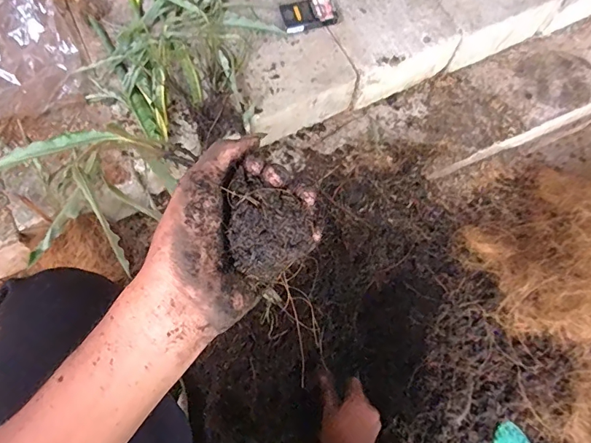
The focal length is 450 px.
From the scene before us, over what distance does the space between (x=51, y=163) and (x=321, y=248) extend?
1.498ft

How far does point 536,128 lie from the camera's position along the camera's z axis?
87.5cm

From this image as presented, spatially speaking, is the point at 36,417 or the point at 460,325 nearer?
the point at 36,417

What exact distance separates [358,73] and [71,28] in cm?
51.8

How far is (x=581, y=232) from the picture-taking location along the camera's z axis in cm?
76.8

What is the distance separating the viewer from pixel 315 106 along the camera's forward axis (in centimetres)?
79.1

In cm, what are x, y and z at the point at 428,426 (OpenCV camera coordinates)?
(18.3, 29.0, 65.2)

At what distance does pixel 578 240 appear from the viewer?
0.765m

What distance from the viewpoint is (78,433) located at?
0.787 ft

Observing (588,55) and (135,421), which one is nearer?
(135,421)

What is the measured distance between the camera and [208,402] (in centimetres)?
67.7

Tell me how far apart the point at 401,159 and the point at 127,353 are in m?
0.667

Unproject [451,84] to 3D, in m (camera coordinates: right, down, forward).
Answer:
(0.292, -0.262, 0.894)

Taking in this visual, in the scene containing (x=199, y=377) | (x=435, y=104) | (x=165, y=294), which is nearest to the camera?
(x=165, y=294)

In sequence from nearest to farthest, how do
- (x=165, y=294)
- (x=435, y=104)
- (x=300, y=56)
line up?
(x=165, y=294)
(x=300, y=56)
(x=435, y=104)

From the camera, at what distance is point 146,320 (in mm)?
235

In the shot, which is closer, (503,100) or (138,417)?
(138,417)

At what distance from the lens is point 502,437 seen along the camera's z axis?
70.8 cm

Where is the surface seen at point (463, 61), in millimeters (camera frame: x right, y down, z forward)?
(316, -305, 898)

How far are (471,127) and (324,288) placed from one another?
1.336 ft

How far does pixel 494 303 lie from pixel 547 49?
0.518m

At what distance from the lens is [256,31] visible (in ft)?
2.577

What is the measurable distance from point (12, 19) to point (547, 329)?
1072 millimetres
